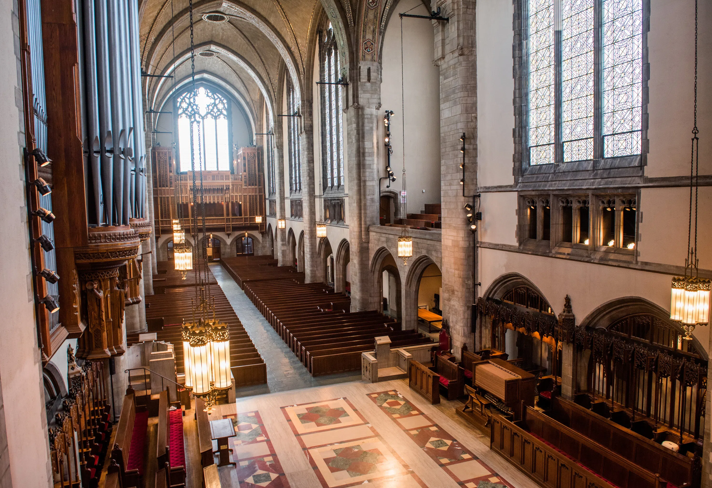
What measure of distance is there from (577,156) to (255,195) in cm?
3107

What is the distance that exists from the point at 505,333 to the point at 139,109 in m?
9.60

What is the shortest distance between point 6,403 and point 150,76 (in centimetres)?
1486

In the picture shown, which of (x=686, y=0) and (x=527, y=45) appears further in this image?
(x=527, y=45)

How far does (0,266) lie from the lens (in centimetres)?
259

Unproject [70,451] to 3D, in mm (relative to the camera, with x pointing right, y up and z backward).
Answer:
(-3157, -2287, -5657)

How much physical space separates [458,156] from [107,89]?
973cm

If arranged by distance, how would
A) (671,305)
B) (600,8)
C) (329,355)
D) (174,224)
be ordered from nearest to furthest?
1. (671,305)
2. (600,8)
3. (329,355)
4. (174,224)

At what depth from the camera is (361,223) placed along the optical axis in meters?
19.2

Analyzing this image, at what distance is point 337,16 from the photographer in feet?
60.4

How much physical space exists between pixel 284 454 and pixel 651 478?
5.74m

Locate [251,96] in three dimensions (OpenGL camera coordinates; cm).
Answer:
(-768, 1082, -3764)

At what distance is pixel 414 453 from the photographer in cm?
912

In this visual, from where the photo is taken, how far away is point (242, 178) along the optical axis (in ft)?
125

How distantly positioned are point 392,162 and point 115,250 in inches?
620

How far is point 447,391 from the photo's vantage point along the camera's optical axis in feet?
38.4

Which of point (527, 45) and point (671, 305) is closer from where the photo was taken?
point (671, 305)

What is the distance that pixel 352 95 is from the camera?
18835 millimetres

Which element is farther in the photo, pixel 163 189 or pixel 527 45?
pixel 163 189

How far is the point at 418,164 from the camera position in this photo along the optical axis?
64.9 ft

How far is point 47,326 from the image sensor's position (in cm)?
336

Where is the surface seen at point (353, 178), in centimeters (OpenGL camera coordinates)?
(-11, 247, -1927)

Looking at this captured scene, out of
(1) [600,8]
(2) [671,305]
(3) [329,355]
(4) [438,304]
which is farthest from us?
(4) [438,304]
